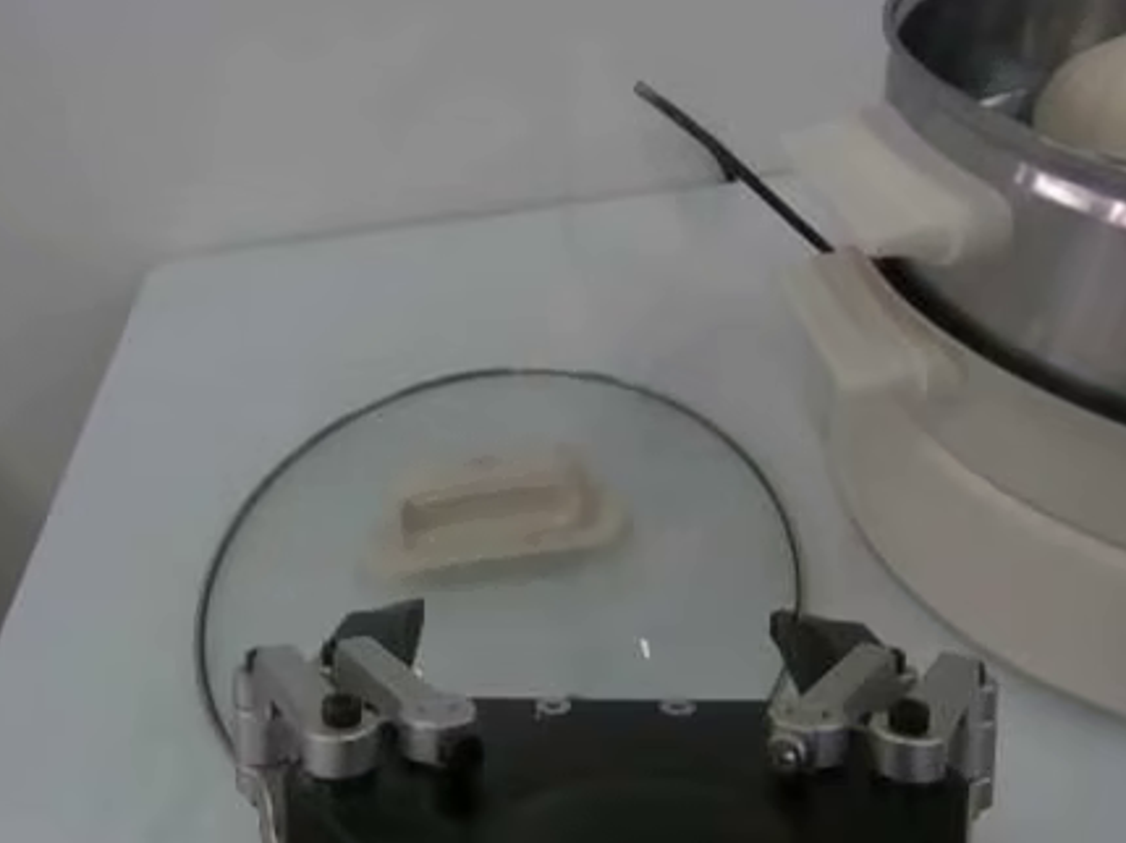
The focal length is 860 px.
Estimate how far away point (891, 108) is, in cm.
31.5
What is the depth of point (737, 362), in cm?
51.7
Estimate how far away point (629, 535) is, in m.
0.423
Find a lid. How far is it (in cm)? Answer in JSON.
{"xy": [540, 498], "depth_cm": 40.1}
